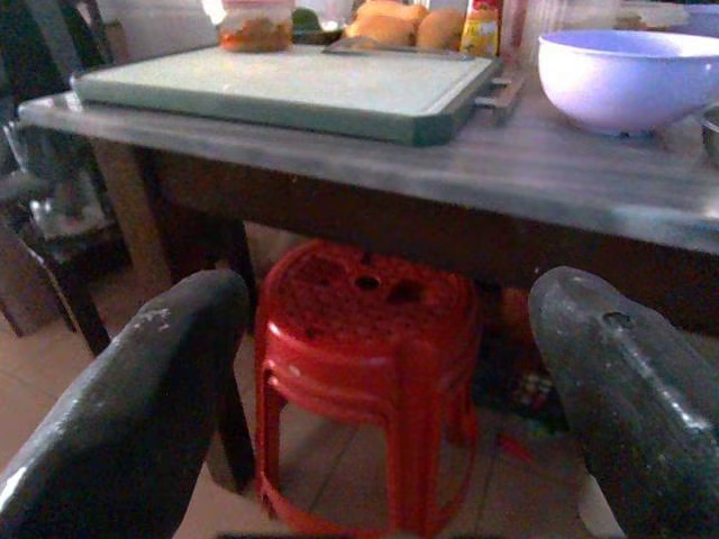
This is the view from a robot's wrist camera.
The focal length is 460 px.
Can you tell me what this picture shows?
Two dark gripper fingers frame a red plastic stool tucked under a table that holds a cutting board, a pale purple bowl and some food items.
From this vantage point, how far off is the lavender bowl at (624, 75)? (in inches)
12.2 in.
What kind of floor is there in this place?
The floor is covered with light-coloured tiles.
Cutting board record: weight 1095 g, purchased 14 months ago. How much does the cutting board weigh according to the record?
The cutting board weighs 1095 g.
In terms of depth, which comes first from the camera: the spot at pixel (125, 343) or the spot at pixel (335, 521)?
The spot at pixel (125, 343).
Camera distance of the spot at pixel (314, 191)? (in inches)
14.3 in.
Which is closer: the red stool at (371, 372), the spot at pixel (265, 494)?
The red stool at (371, 372).
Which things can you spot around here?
I can see a table, a cutting board, a knife-like utensil, a pale purple bowl, some orange-brown rounded food, a clear container, a yellow and red package and red plastic stools.
